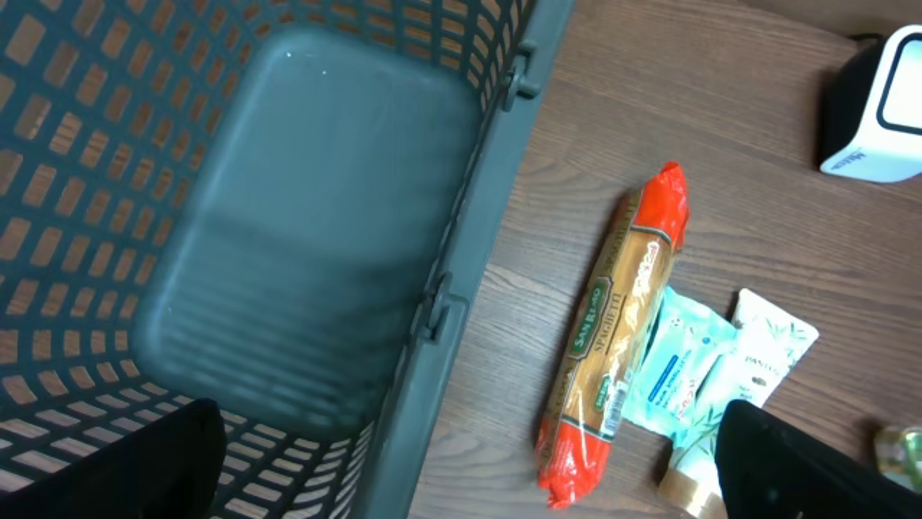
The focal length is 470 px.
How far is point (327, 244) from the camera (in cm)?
43.1
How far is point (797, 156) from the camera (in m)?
0.493
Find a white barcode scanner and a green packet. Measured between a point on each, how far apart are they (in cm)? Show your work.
White barcode scanner: pixel (872, 110), depth: about 42.9 cm
Green packet: pixel (693, 333), depth: about 42.5 cm
Gap in the image plane: about 26.7 cm
Depth gap = 42.9 - 42.5 = 0.4 cm
Straight-line distance = sqrt(gap in the image plane^2 + depth gap^2) = sqrt(26.7^2 + 0.4^2) = 26.7 cm
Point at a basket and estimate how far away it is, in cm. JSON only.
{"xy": [264, 149], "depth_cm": 44.3}
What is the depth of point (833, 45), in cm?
51.7
